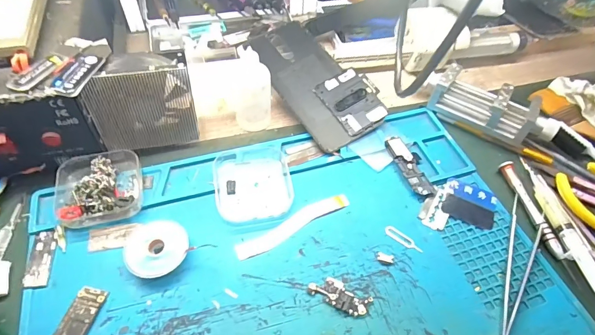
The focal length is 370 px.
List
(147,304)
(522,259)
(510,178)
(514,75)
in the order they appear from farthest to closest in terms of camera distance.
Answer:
(514,75) > (510,178) > (522,259) > (147,304)

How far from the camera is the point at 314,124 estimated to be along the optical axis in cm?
36.0

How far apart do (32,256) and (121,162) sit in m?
0.10

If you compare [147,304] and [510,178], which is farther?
[510,178]

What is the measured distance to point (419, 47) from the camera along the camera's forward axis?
411mm

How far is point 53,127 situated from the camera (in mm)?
280

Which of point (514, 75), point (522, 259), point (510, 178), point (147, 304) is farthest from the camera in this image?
point (514, 75)

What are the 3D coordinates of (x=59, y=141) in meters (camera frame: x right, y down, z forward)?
(-0.186, -0.020, 0.291)

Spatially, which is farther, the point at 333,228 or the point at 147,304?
the point at 333,228

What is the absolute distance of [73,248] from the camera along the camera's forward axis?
0.917 ft

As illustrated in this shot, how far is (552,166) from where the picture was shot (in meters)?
0.35

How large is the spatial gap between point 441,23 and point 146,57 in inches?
12.71

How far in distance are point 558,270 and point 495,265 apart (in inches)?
1.87

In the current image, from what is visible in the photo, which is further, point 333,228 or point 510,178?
point 510,178

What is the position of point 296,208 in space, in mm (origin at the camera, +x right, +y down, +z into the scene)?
(-1, 35, 311)

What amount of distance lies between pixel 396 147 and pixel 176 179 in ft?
0.67

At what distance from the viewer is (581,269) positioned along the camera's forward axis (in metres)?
0.28

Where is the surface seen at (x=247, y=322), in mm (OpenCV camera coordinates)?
(-34, 107, 255)

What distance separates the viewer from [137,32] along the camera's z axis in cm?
45.4

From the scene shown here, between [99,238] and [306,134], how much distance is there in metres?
0.20

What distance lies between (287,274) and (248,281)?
0.096 feet

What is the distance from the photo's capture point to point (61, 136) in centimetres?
29.1

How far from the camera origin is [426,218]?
12.25 inches
